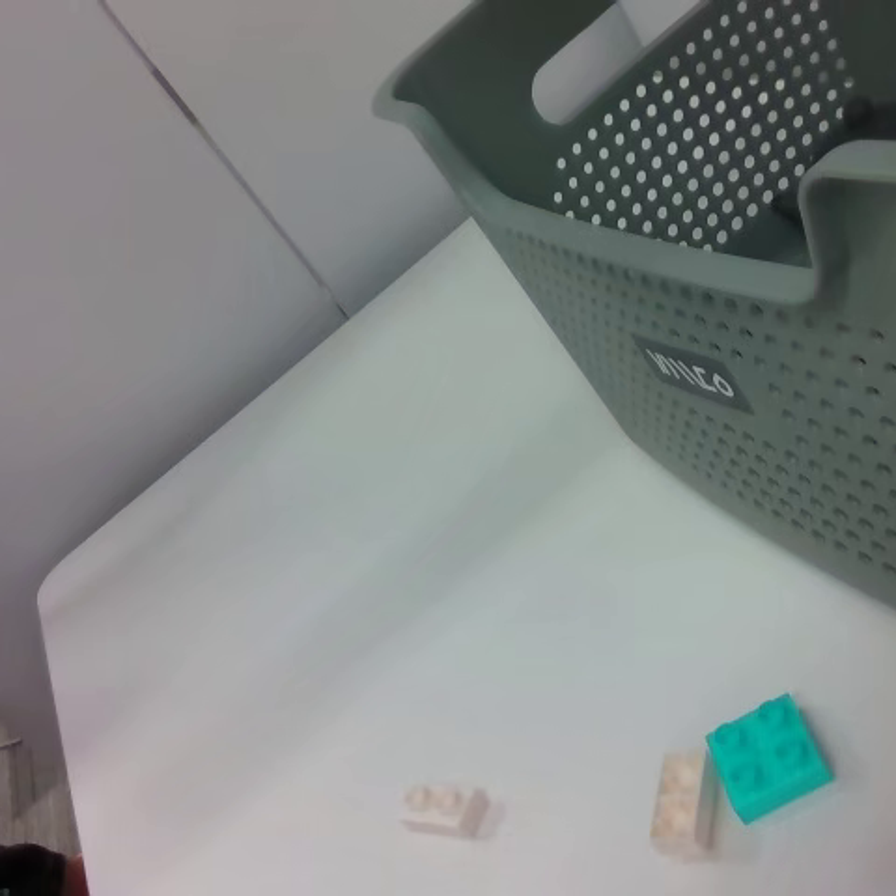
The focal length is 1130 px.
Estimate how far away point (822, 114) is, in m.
0.542
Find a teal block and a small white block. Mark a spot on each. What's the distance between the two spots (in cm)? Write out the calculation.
Teal block: at (770, 764), depth ≈ 35.6 cm
Small white block: at (447, 811), depth ≈ 42.6 cm
Difference in the image plane ≈ 11.2 cm
Depth difference = 42.6 - 35.6 = 7.0 cm
Straight-line distance = √(difference in the image plane² + depth difference²) = √(11.2² + 7.0²) = 13.2 cm
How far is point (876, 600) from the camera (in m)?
0.390
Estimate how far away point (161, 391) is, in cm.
84.1
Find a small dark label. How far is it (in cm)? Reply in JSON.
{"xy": [699, 374], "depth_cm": 35.0}
